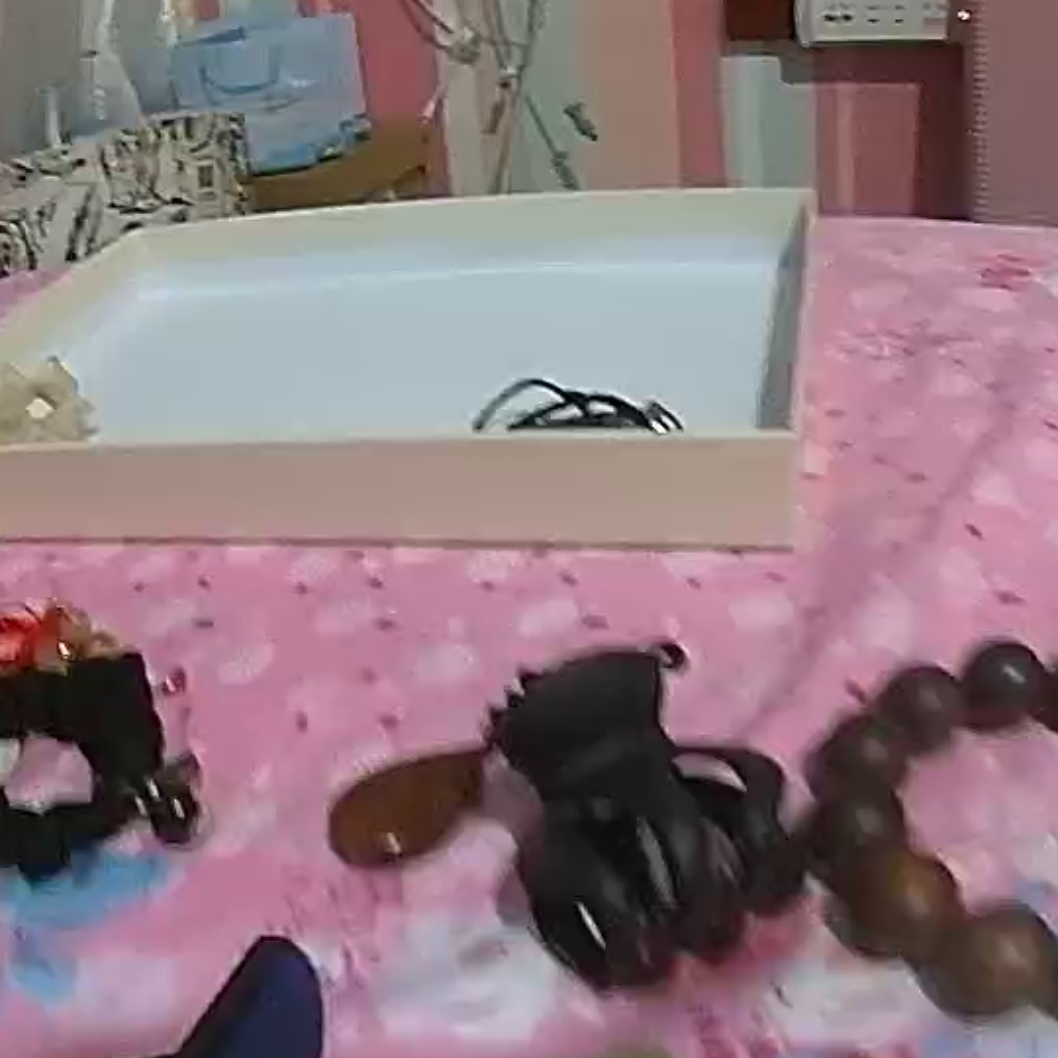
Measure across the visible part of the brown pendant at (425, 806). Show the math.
Actual span ≈ 3.2 cm
Edge pixels: (327, 833), (482, 791)
Span in pixels = √((482 - 327)² + (833 - 791)²) = 161 px
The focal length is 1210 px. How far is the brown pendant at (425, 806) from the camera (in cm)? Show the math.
Depth = focal length × actual span / span in pixels = 1210 × 3.2 / 161 = 24.0 cm
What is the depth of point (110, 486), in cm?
32.3
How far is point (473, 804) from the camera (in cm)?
23.4
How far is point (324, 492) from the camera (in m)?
0.317
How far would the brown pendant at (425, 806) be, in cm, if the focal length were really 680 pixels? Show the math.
Depth = focal length × actual span / span in pixels = 680 × 3.2 / 161 = 13.5 cm
